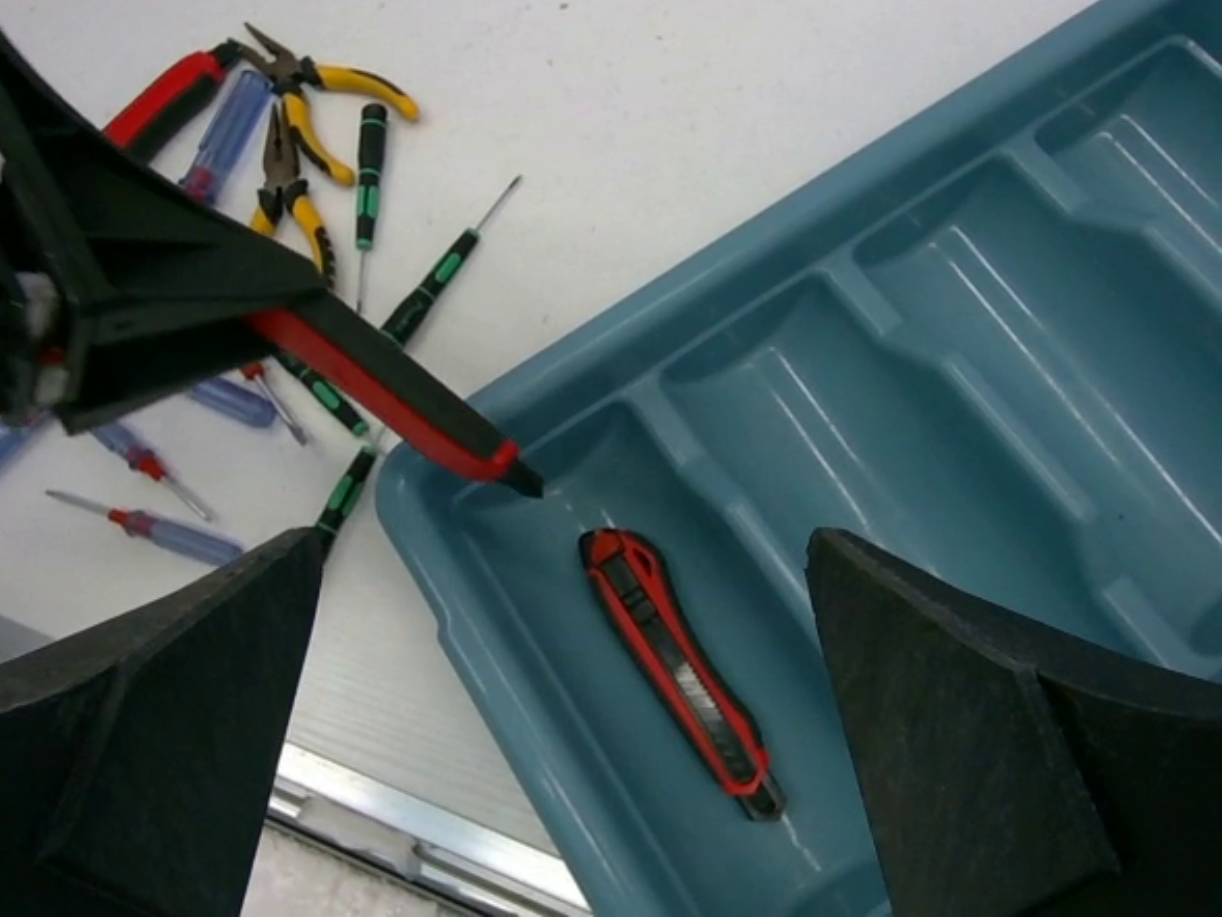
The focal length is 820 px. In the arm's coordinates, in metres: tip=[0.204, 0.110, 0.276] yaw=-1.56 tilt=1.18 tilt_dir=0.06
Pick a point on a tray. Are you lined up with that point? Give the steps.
Tray: at (955, 355)
Where the gripper would land, going straight down: (627, 649)
Offset right in the image ≈ 0.155 m
Offset up in the image ≈ 0.122 m
Image right, in the arm's axes = (cos(yaw), sin(yaw)) = (cos(-1.56), sin(-1.56)) = (0.011, -1.000)
Image up, in the arm's axes = (-sin(yaw), cos(yaw)) = (1.000, 0.011)
Move = offset right · image right + offset up · image up = 0.155 · (0.011, -1.000) + 0.122 · (1.000, 0.011) = (0.124, -0.154) m
New position = tip + move = (0.204, 0.110) + (0.124, -0.154) = (0.328, -0.044) m
Distance to move = √(0.124² + (-0.154)²) = 0.198 m
Lined up (within 0.02 m)? 0.198 ≥ 0.02, so no
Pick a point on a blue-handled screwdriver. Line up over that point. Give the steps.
Blue-handled screwdriver: at (189, 542)
Where the gripper would land, going straight down: (627, 649)
Offset right in the image ≈ -0.241 m
Offset up in the image ≈ 0.062 m
Image right, in the arm's axes = (cos(yaw), sin(yaw)) = (cos(-1.56), sin(-1.56)) = (0.011, -1.000)
Image up, in the arm's axes = (-sin(yaw), cos(yaw)) = (1.000, 0.011)
Move = offset right · image right + offset up · image up = -0.241 · (0.011, -1.000) + 0.062 · (1.000, 0.011) = (0.059, 0.242) m
New position = tip + move = (0.204, 0.110) + (0.059, 0.242) = (0.263, 0.352) m
Distance to move = √(0.059² + 0.242²) = 0.249 m
Lined up before moving (within 0.02 m)? 0.249 ≥ 0.02, so no
